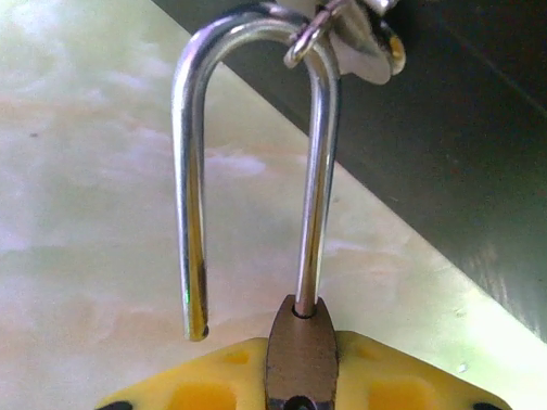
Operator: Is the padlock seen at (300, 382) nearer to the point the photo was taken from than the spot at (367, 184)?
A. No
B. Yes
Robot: B. Yes
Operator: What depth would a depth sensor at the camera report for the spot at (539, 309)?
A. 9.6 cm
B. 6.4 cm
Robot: A. 9.6 cm
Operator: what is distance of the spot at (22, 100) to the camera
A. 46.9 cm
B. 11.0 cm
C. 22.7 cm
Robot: B. 11.0 cm
